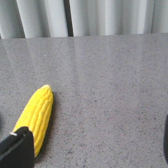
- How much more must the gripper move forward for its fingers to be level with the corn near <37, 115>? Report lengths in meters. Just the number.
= 0.219
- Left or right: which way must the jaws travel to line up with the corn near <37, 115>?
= left
